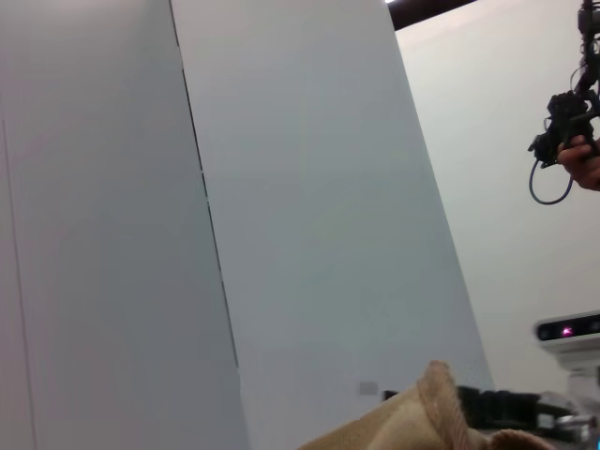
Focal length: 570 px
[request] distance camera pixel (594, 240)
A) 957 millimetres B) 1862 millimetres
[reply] B
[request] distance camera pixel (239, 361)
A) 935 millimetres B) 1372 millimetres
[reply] A
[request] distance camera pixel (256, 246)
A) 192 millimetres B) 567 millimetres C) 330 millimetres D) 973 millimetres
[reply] D
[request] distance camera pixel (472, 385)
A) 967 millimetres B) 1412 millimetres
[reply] A
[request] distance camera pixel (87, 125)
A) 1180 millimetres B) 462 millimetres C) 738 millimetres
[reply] C
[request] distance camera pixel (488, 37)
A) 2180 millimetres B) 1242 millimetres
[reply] A
